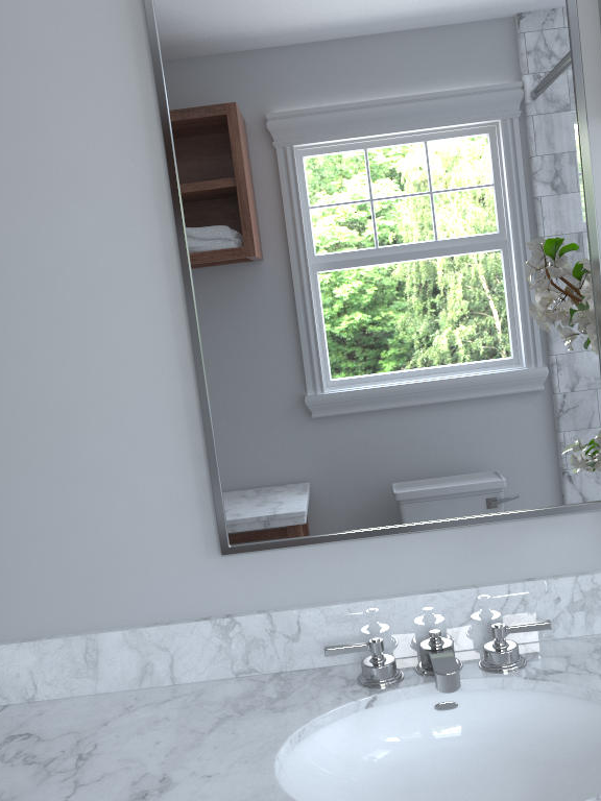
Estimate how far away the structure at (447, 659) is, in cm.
154.0
